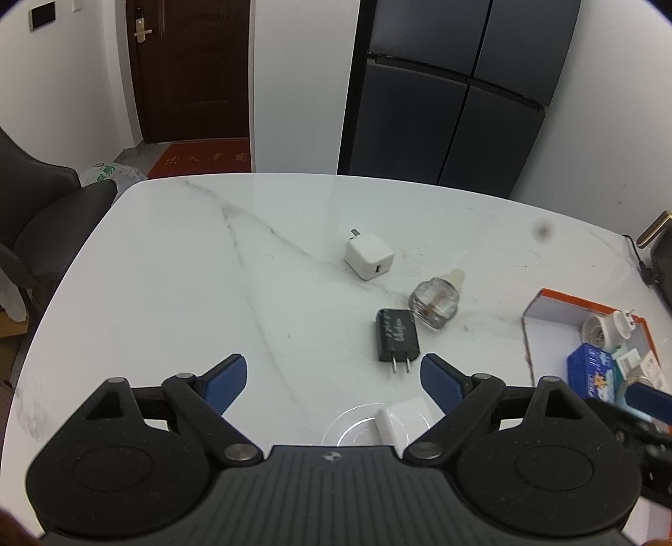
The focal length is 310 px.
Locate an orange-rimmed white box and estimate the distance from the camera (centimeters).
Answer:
(550, 307), 30.0 centimeters

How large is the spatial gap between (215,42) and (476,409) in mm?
2133

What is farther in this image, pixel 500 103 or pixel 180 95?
pixel 180 95

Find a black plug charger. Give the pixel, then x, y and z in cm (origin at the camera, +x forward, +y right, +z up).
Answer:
[397,340], at (26.3, 5.3, -4.4)

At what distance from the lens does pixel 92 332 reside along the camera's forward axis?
25.0 centimetres

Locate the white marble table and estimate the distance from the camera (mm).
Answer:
(189, 273), 311 mm

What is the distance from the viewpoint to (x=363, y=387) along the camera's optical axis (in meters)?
0.26

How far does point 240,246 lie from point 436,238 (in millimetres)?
243

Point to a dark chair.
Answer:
(46, 210)

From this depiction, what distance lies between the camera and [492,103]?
3.194ft

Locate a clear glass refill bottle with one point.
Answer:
(435, 302)

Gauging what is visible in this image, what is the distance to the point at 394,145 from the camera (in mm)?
1150

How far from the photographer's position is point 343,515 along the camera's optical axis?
0.04 metres

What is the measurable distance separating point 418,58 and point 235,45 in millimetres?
1218

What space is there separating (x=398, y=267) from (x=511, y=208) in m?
0.29

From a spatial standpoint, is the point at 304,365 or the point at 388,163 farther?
the point at 388,163

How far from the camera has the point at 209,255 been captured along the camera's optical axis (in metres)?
0.33

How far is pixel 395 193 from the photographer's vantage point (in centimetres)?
44.3

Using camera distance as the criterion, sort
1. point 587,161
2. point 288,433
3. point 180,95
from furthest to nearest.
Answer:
point 180,95 > point 587,161 > point 288,433

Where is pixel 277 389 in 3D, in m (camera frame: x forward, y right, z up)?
(0.247, -0.047, -0.083)

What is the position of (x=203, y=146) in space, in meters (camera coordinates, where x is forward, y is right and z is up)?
(1.861, -0.901, 0.976)

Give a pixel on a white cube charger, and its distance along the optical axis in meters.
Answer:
(370, 256), 0.315 meters

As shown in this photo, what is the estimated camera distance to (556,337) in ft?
1.00
